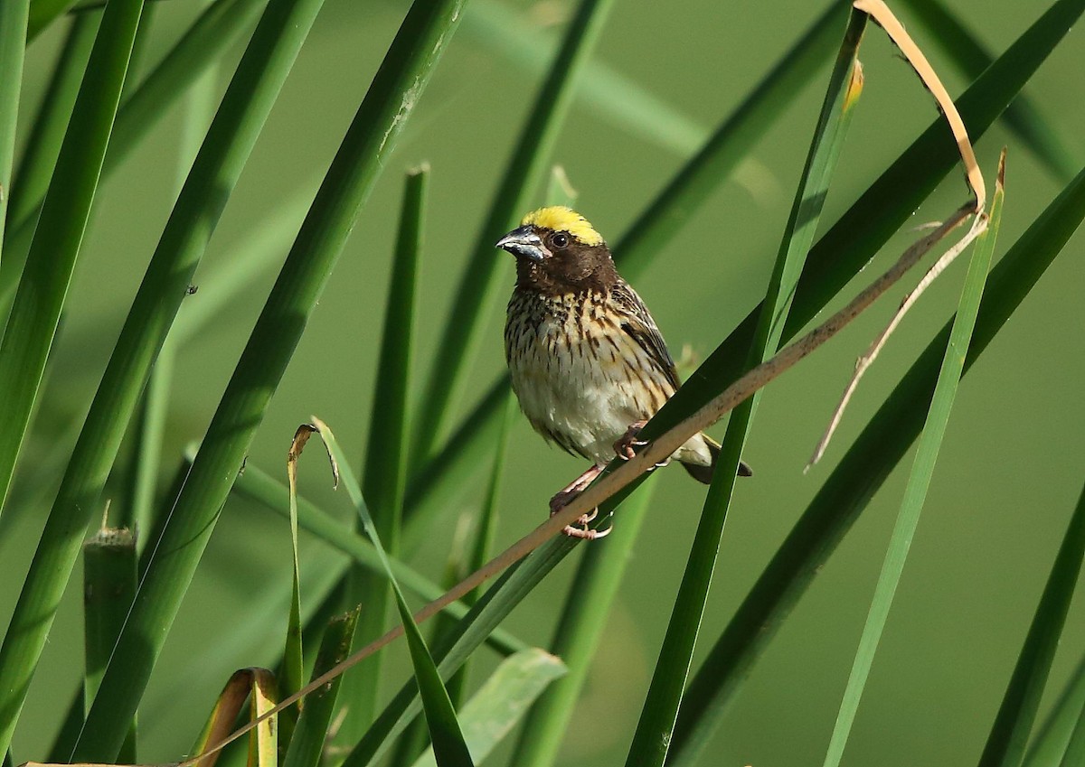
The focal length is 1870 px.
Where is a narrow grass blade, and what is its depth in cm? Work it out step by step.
Location: (389, 452)
Endpoints: (353, 743), (423, 166)
Span in the image = sqrt((423 - 353)**2 + (743 - 166)**2) = 581 px
Real span ~ 17.7 cm
Distance = focal length * real span / span in the image = 1870 * 17.7 / 581 = 57.0 cm
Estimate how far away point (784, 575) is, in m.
0.483
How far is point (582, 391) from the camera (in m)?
0.708
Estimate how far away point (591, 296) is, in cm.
72.2
